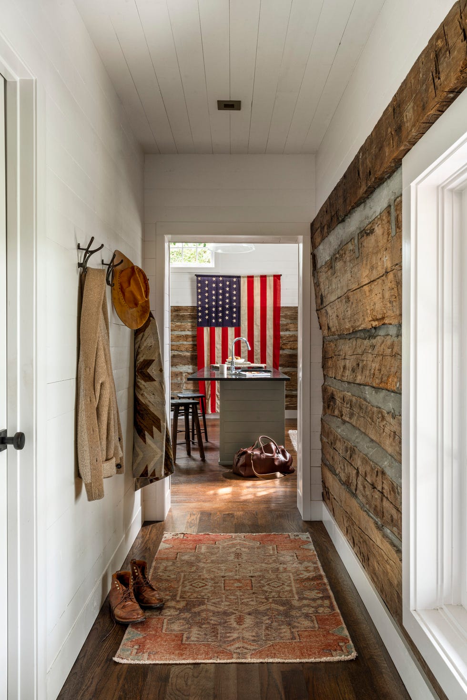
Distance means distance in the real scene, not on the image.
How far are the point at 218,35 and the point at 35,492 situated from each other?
203 centimetres

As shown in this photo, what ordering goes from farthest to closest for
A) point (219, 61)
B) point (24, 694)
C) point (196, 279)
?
point (196, 279), point (219, 61), point (24, 694)

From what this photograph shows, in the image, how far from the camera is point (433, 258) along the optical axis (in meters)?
1.63

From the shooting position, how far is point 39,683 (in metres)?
1.58

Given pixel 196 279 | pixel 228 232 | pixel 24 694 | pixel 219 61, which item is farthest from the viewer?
pixel 196 279

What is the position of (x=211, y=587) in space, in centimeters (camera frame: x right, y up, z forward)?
(-11, -120, 254)

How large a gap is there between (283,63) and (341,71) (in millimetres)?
311

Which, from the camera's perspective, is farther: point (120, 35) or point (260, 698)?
point (120, 35)

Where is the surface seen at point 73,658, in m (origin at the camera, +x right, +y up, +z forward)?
(-0.62, -1.19, 1.94)

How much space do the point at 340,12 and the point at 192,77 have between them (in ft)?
2.76

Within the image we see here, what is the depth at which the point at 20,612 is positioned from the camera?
5.11 ft

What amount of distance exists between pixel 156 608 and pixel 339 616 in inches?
33.1

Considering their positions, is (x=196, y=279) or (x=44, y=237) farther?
(x=196, y=279)

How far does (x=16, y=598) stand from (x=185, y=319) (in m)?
6.65

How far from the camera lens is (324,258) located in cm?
319

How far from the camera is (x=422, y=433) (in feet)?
5.41

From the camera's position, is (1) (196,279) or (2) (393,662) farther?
(1) (196,279)

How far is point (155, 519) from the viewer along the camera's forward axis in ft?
11.7

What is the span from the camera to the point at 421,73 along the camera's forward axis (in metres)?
1.50

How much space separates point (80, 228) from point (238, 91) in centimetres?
130

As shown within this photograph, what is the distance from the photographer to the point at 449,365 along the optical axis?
1.63 m

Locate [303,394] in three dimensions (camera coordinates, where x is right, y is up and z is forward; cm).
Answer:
(50, -32, 362)

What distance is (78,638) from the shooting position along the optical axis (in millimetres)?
2018
